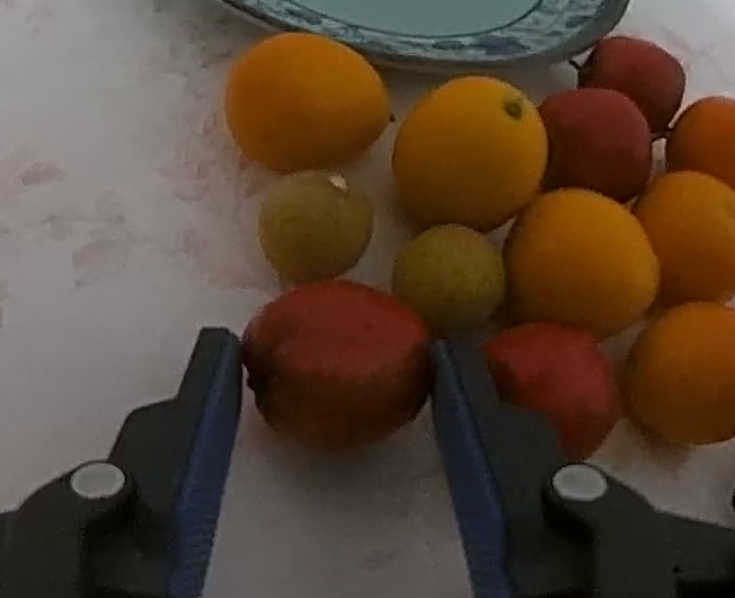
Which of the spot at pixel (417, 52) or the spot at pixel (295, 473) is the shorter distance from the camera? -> The spot at pixel (295, 473).
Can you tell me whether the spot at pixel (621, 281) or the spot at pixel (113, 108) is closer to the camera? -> The spot at pixel (621, 281).
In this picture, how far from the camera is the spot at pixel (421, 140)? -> 5.6 inches.
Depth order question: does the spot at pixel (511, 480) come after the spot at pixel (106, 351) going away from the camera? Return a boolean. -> False
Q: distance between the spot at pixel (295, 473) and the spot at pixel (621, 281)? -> 3.0 inches.
